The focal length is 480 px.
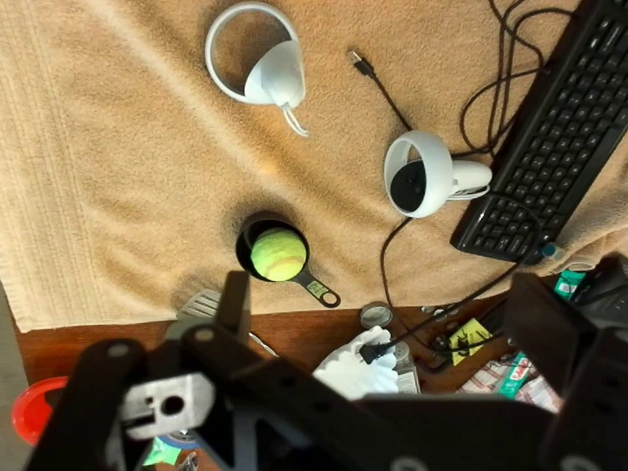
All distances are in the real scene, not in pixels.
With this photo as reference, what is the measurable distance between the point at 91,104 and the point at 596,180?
60.5cm

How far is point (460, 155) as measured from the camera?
575 millimetres

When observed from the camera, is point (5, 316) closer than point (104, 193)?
No

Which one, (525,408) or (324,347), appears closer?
(525,408)

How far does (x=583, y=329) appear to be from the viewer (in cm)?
12.9

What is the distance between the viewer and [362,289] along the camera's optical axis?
64.8 centimetres

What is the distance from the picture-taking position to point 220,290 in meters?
0.61

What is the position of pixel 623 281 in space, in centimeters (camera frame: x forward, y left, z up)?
(67.0, -41.3, -6.2)

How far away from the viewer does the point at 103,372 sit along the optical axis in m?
0.10

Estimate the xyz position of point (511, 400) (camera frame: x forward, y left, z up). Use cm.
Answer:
(10.0, -4.0, -3.3)

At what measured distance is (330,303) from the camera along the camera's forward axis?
0.62m

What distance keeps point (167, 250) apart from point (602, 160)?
0.54m

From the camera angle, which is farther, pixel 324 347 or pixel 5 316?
pixel 5 316

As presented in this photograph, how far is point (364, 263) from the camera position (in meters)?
0.63

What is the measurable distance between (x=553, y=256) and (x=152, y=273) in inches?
20.26

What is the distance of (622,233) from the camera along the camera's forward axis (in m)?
0.63

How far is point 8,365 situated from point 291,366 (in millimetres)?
1788

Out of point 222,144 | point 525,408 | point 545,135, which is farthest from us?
point 545,135

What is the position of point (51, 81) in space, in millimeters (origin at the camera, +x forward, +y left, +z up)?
(462, 260, 153)

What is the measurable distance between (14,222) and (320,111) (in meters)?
0.36

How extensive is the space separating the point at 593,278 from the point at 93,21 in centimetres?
69.2

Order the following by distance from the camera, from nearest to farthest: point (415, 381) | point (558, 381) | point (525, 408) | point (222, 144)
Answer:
1. point (525, 408)
2. point (558, 381)
3. point (222, 144)
4. point (415, 381)

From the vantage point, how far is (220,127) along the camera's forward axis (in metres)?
0.51
